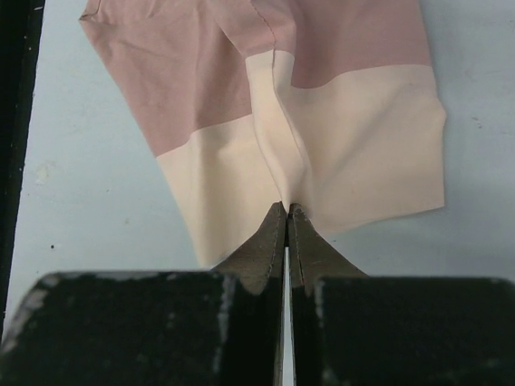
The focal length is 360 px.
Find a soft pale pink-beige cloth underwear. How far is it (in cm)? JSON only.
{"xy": [272, 72], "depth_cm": 16.2}
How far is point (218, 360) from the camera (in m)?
0.032
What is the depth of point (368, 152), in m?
0.190
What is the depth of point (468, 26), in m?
0.193
